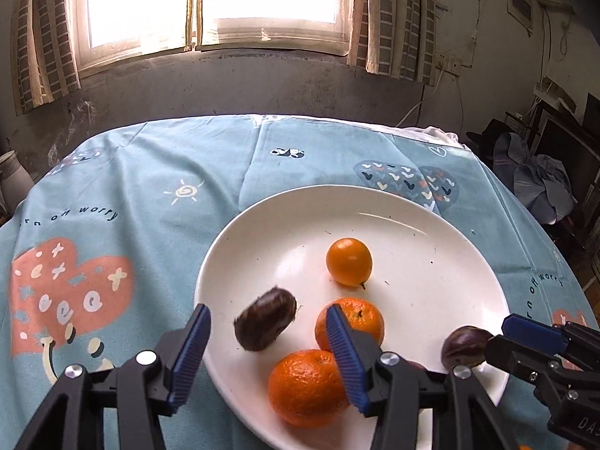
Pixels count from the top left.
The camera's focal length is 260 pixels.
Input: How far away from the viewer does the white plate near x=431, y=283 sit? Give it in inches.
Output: 8.0 in.
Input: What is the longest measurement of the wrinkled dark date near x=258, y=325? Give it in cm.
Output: 4.1 cm.
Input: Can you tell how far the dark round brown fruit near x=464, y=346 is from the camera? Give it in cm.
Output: 12.2 cm.
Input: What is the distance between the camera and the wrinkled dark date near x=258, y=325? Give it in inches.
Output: 5.4 in.
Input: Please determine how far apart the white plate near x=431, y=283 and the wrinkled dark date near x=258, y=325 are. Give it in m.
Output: 0.170 m.
